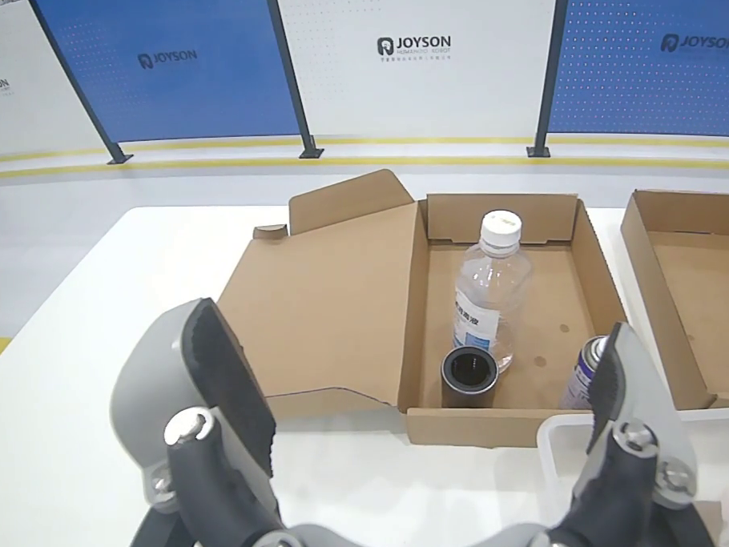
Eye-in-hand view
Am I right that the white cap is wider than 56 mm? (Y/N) N
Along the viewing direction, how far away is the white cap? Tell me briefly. 289 mm.
